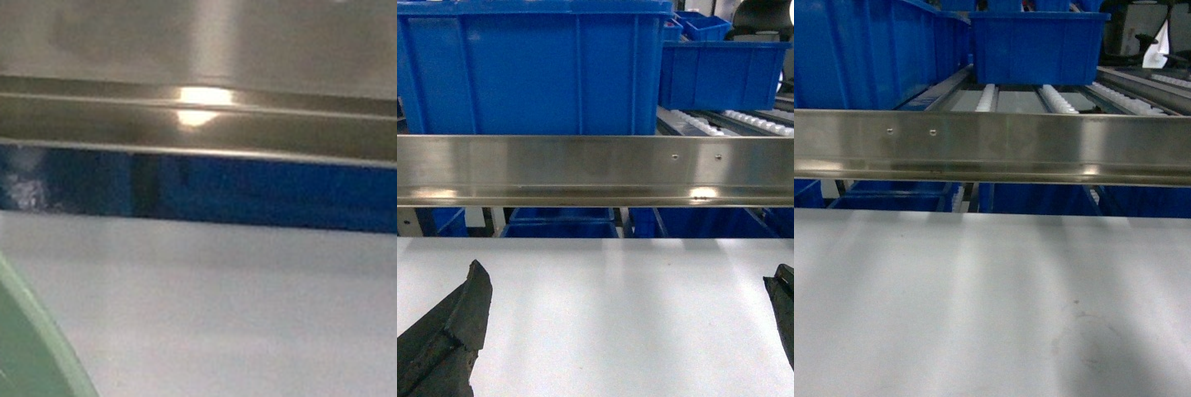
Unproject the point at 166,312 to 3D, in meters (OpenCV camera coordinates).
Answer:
(-0.015, 0.053, 0.365)

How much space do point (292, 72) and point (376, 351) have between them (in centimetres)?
15.0

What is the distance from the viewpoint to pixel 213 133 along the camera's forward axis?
308 millimetres

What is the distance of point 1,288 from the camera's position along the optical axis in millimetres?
76

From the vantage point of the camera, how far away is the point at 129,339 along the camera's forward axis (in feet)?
1.148

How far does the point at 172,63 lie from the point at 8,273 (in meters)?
0.215

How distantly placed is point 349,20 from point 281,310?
15.1cm

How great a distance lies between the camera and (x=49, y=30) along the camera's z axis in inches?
10.48

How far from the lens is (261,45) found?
28.2 centimetres

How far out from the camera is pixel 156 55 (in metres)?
0.279

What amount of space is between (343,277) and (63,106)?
7.08 inches

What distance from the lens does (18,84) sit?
0.281 m

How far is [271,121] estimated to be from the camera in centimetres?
30.6

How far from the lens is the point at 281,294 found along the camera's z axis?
38.6 centimetres

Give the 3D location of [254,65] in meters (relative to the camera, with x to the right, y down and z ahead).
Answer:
(0.018, -0.046, 0.287)

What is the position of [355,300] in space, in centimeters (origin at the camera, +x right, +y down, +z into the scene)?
(7.4, 5.0, 39.3)
